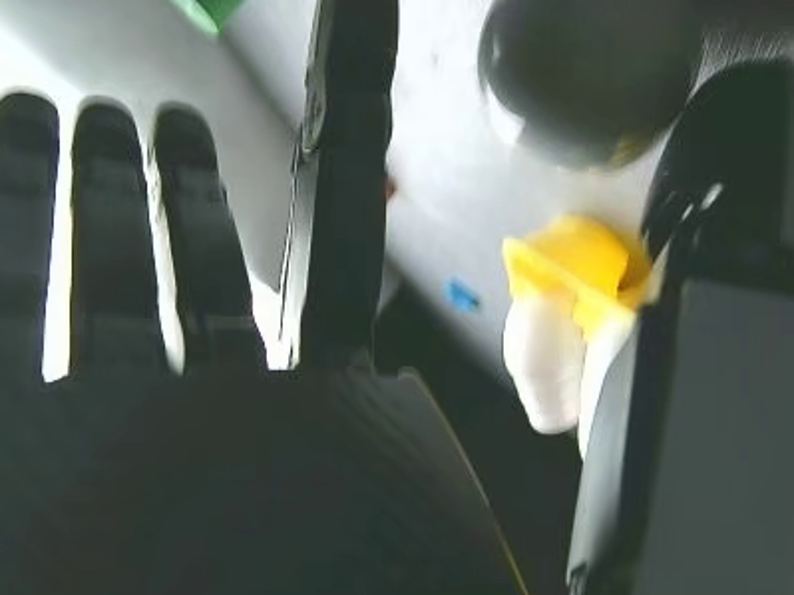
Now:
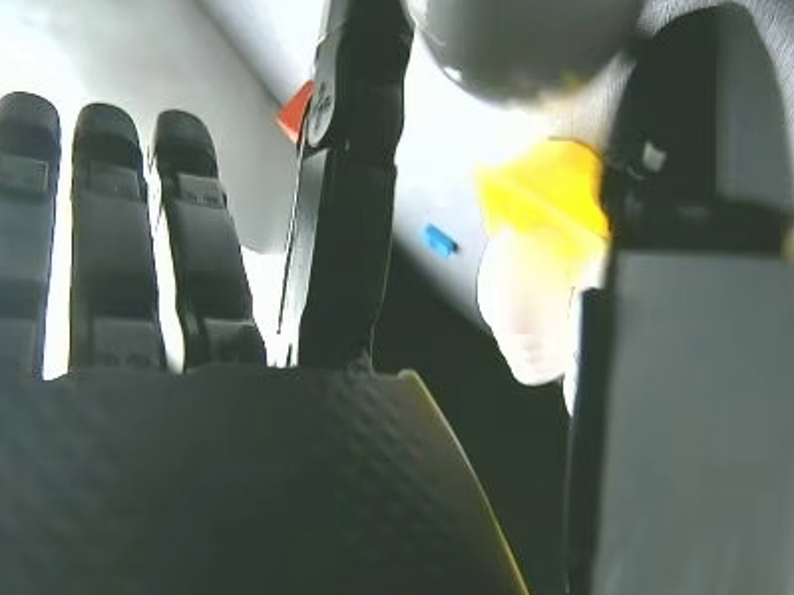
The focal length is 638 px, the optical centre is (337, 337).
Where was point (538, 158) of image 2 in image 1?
[559, 230]
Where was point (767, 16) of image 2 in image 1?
hidden
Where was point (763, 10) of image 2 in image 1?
hidden
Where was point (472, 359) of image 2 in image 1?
[488, 410]
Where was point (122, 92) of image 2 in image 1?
hidden
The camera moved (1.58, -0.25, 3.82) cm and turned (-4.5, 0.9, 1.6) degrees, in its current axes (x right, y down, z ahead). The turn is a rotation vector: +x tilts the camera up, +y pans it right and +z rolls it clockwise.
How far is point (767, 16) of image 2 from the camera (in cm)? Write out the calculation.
Same point in image 1: hidden, so can't triangulate
Depth by eye ~ 11.1 cm
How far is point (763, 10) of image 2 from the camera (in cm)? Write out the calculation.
Same point in image 1: hidden, so can't triangulate
Depth by eye ~ 11.1 cm
